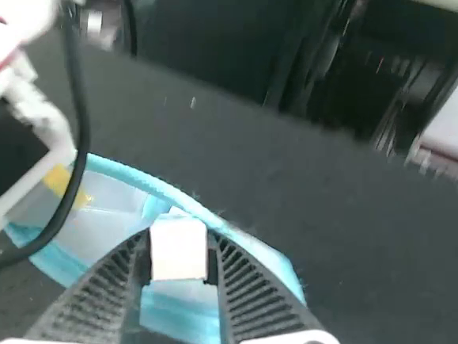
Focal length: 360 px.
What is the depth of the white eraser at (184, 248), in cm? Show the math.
Real span ≈ 1.9 cm
Opposite edges: (150, 250), (207, 247)
Apparent span = √((207 - 150)² + (250 - 247)²) = 57 px
Depth = focal length · real span / apparent span = 360 · 1.9 / 57 = 12.0 cm
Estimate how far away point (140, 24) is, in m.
0.798
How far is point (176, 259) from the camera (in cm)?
12.0
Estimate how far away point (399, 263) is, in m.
0.325
